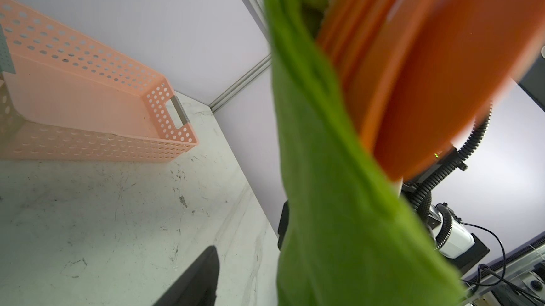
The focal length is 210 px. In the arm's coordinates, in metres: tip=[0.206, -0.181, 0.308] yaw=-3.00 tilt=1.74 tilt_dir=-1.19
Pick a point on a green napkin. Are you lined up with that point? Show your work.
Green napkin: at (364, 273)
Going straight down, the gripper lands: below the picture
Offset right in the picture ≈ -0.019 m
Offset up in the picture ≈ -0.045 m (as if seen from straight overhead; perspective puts the point's pixel above the landing spot)
Picture right, in the arm's axes = (cos(yaw), sin(yaw)) = (cos(-3.00), sin(-3.00)) = (-0.990, -0.141)
Picture up, in the arm's axes = (-sin(yaw), cos(yaw)) = (0.141, -0.990)
Move = offset right × picture right + offset up × picture up = -0.019 × (-0.990, -0.141) + (-0.045) × (0.141, -0.990) = (0.012, 0.047) m
New position = tip + move = (0.206, -0.181) + (0.012, 0.047) = (0.218, -0.134) m
Distance to move = √(0.012² + 0.047²) = 0.049 m
Lined up (within 0.02 m)? 0.049 ≥ 0.02, so no
